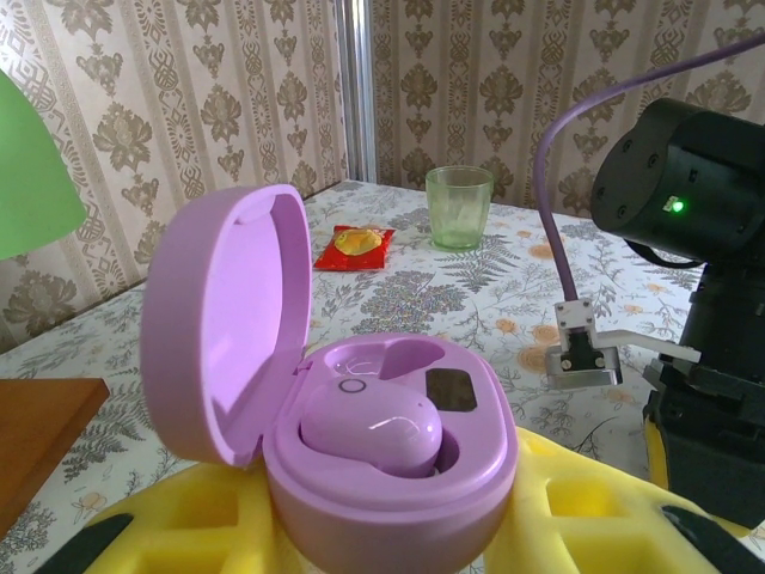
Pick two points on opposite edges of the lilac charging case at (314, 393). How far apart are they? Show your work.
True size ~ 5.7 cm
Edges: (157, 251), (484, 547)
Size in pixels = sqrt((484 - 157)**2 + (547 - 251)**2) = 441 px
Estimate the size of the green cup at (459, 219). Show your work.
True size ~ 11.2 cm
Edges: (459, 166), (459, 250)
Size in pixels = 250 - 166 = 84 px
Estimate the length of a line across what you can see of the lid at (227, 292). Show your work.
True size ~ 3.7 cm
Edges: (211, 460), (238, 188)
Size in pixels = sqrt((238 - 211)**2 + (460 - 188)**2) = 273 px
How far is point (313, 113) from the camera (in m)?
0.768
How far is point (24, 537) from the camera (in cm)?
28.3
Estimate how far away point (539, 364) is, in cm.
40.6
